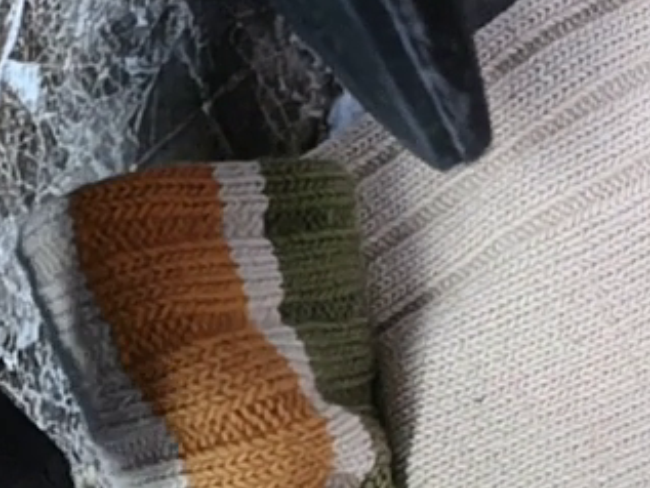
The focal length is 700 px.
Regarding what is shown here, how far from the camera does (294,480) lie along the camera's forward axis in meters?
0.077

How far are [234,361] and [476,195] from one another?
4.0 centimetres

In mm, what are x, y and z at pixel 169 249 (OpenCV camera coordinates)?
(-18, 1, 78)

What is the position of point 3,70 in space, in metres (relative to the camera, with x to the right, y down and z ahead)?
(-0.069, -0.038, 0.139)

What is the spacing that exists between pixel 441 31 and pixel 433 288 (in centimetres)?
5.1

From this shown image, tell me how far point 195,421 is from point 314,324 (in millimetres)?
22

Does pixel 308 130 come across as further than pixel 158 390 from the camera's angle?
Yes

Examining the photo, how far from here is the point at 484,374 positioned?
9.1 centimetres

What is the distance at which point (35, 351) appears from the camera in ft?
0.424

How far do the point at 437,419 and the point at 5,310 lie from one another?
9.1cm

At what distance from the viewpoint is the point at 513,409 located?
89mm

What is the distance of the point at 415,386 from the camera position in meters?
0.094

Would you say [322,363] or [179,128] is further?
[179,128]

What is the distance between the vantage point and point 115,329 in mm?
76

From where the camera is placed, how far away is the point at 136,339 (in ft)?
0.248

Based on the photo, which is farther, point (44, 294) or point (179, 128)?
point (179, 128)

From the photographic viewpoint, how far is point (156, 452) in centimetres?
7.6

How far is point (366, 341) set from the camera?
96mm

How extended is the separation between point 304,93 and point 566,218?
4.6 centimetres

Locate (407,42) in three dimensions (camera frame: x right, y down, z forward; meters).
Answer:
(0.006, -0.014, 0.048)

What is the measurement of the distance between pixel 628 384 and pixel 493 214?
0.029m
